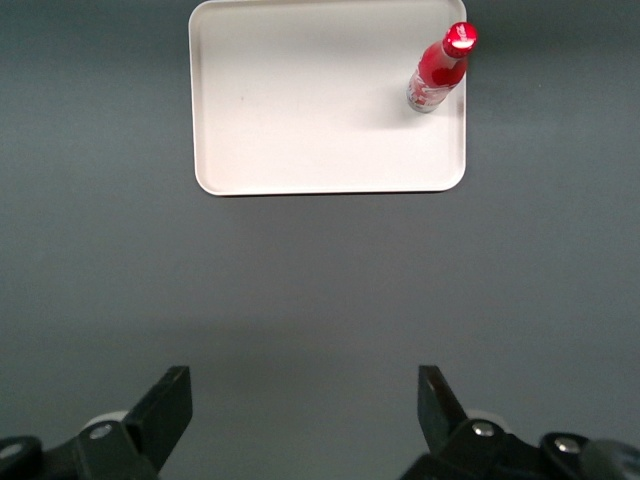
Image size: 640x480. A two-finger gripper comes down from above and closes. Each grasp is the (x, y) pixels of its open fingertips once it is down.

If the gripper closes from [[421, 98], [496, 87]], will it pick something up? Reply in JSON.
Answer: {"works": false, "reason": "misses"}

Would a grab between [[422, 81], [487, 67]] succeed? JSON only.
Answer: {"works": false, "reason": "slips"}

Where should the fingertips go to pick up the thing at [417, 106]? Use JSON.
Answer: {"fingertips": [[420, 54], [481, 50]]}

